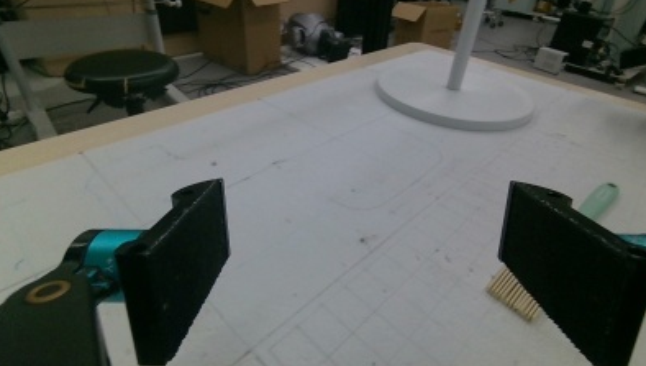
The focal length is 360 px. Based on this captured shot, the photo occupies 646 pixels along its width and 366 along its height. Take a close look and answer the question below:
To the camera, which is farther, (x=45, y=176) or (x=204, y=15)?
(x=204, y=15)

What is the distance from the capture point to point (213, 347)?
0.601 feet

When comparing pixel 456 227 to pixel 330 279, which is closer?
pixel 330 279

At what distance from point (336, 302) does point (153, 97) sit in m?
1.02

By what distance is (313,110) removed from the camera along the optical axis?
0.42 metres

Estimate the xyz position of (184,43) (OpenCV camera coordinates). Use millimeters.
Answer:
(-934, -941, 2409)

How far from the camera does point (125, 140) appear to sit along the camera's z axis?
0.34 m

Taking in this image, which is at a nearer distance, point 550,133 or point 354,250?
point 354,250

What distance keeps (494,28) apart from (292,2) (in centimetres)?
233.4

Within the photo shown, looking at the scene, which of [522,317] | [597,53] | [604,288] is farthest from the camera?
[597,53]

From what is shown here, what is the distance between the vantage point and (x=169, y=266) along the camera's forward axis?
0.236 feet

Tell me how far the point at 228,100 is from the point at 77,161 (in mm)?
175

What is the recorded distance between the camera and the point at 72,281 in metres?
0.06

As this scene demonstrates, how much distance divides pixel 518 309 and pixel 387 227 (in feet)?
0.32

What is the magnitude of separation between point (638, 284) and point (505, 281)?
0.600ft

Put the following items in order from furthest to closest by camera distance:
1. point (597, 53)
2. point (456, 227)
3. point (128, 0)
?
1. point (597, 53)
2. point (128, 0)
3. point (456, 227)

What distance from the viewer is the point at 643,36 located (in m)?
2.71

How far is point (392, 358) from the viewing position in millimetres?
183

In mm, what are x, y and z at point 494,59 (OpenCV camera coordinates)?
(1402, -1005, 2866)

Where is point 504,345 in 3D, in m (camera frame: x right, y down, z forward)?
(0.099, 0.089, 0.192)

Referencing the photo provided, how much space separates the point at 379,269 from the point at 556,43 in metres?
3.30

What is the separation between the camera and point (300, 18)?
2.40m

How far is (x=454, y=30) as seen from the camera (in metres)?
2.77
